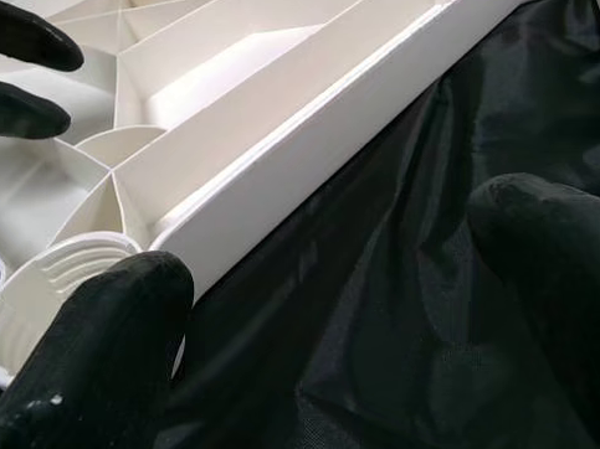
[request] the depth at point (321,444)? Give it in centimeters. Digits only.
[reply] 12.2
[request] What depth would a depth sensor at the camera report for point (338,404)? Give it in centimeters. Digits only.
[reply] 13.0
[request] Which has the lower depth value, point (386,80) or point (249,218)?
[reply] point (249,218)
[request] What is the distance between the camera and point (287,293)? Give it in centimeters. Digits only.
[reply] 15.9
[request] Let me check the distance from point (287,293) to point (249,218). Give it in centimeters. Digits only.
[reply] 2.8
